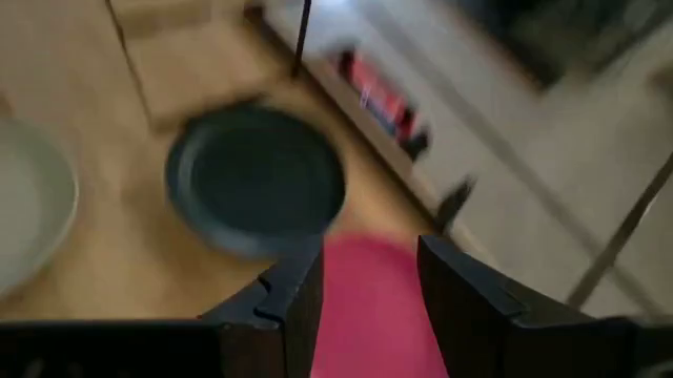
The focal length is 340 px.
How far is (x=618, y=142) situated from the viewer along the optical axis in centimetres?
207.2

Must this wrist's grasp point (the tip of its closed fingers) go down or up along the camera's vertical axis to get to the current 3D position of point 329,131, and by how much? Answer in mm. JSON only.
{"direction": "up", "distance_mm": 93}

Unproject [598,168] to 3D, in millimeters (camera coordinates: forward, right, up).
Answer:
(1913, 1453, 120)

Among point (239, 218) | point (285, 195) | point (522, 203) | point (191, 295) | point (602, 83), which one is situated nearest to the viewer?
point (191, 295)

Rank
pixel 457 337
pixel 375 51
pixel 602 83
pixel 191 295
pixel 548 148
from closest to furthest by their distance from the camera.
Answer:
1. pixel 457 337
2. pixel 191 295
3. pixel 375 51
4. pixel 548 148
5. pixel 602 83

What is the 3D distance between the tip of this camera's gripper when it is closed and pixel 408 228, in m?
0.326

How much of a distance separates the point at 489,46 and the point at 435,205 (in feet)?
6.720

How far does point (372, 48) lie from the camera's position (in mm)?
1737

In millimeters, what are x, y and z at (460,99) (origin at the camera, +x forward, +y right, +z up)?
(1820, 630, 484)

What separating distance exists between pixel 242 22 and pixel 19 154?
31.2 centimetres

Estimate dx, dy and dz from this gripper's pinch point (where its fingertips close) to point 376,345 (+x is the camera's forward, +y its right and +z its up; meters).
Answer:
(0.248, 0.026, -0.146)

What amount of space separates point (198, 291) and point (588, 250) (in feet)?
6.052

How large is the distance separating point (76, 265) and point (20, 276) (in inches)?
1.52

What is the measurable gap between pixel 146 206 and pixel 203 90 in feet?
0.531

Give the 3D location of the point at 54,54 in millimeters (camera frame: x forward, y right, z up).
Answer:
(389, -333, 157)

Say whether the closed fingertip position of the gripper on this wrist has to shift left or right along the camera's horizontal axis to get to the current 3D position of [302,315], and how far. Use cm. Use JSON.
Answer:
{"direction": "left", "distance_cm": 1.9}

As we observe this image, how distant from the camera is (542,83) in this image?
2.096m

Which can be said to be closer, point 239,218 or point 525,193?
point 239,218

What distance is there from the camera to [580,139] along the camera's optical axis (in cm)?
198.1

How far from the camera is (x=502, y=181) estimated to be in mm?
1650

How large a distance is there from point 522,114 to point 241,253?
1.980 metres

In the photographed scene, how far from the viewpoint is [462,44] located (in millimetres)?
2029

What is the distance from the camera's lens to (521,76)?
2.069 metres

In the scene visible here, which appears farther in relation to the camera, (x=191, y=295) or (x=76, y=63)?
(x=76, y=63)

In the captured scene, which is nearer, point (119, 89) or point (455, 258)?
point (455, 258)

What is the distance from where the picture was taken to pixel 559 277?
4.894 feet

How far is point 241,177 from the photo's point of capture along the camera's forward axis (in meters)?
0.384
